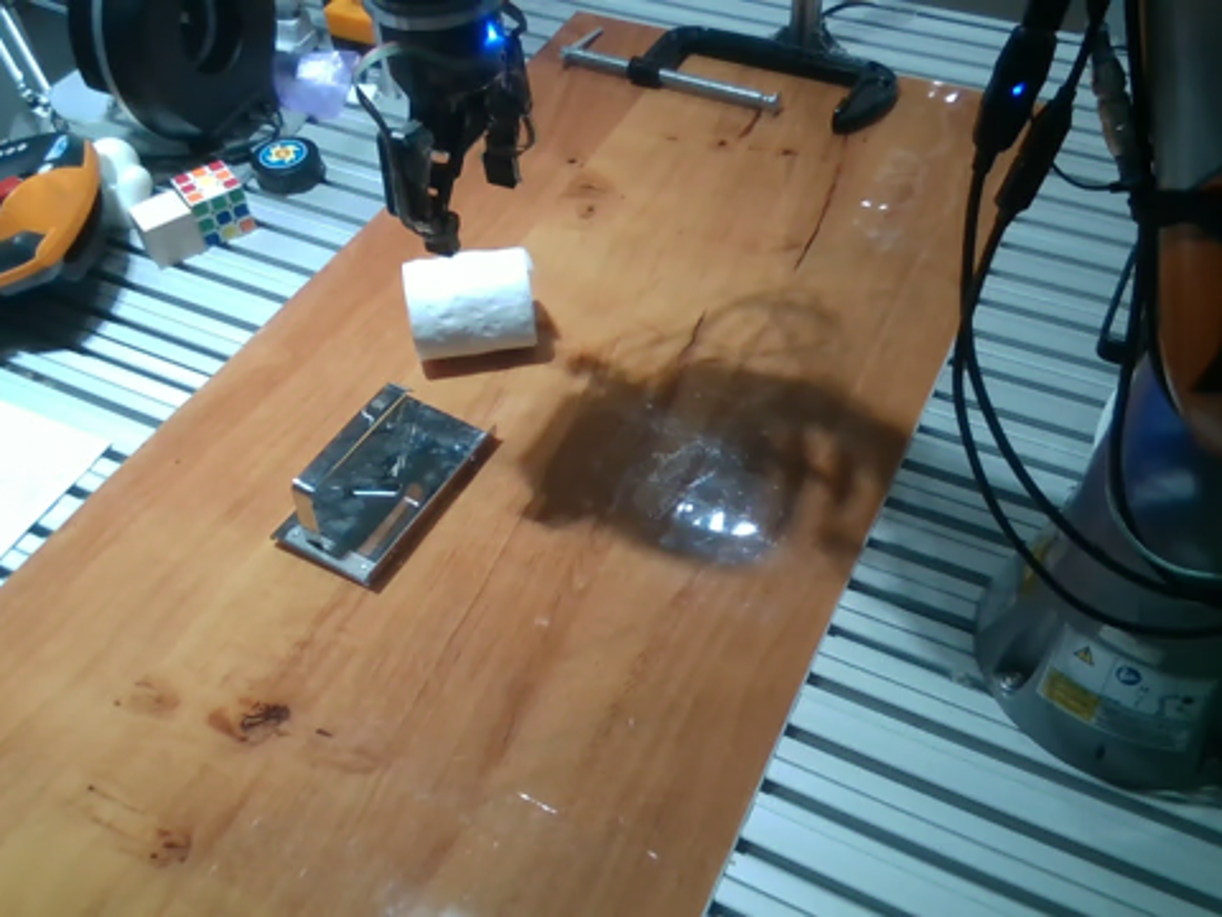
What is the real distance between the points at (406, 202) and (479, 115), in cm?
7.9
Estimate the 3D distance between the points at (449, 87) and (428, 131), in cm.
3.2
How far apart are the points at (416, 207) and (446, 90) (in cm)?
7.5
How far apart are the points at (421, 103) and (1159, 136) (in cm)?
43.1
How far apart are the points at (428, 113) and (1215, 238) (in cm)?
46.0
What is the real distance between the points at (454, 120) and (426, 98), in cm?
3.2
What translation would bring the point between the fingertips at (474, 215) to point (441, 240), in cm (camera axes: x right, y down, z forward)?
-1.7, 2.6, -4.1
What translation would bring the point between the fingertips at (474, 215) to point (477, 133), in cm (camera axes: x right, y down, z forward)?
0.8, -4.4, -5.1
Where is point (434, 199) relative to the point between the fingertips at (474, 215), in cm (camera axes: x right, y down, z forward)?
-1.7, 0.5, -7.0
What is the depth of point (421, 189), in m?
0.74
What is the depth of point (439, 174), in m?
0.76
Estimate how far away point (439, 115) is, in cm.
73.5
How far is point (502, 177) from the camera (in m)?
0.85
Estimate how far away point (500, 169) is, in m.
0.85
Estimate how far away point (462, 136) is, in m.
0.75
